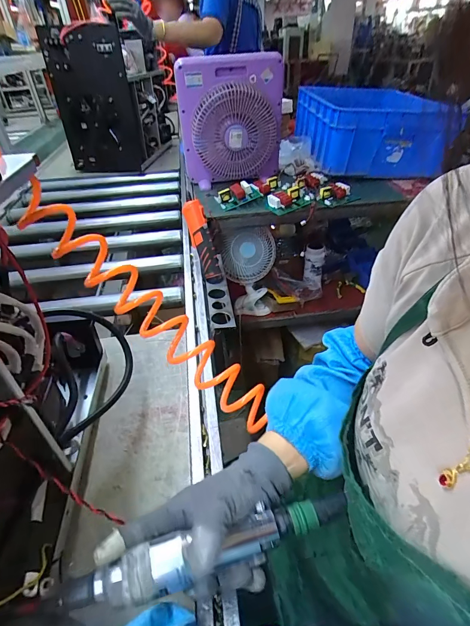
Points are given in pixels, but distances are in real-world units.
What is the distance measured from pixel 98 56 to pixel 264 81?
0.529 m

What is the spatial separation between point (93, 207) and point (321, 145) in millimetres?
798

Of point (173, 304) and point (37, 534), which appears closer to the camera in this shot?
point (37, 534)

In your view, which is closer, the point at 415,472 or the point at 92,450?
the point at 415,472

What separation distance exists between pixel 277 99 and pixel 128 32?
0.777 metres

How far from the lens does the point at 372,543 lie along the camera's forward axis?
249mm

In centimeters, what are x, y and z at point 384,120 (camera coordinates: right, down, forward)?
(44.6, -57.2, 100.9)

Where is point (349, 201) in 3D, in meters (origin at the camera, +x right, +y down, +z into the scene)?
(0.344, -0.335, 1.019)

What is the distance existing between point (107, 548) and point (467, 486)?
10.44 inches

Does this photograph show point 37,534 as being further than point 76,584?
Yes

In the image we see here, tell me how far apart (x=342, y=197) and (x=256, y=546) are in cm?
95.4

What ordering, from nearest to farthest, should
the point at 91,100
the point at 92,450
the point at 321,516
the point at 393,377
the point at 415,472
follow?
the point at 415,472 < the point at 393,377 < the point at 321,516 < the point at 92,450 < the point at 91,100

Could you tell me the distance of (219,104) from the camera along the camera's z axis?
96.4 cm

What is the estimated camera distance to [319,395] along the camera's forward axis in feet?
1.156

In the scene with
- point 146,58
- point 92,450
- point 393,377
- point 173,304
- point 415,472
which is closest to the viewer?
point 415,472

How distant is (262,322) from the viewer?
124.5cm

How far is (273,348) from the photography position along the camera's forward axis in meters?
1.289

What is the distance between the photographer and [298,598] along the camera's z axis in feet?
1.429

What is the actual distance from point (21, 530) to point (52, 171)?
4.336 ft

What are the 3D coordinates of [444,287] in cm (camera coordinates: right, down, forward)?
(12.2, -1.5, 19.8)

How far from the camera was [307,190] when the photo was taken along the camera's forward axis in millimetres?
1037

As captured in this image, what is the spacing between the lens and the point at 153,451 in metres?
0.452

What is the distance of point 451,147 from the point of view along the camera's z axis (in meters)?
1.066
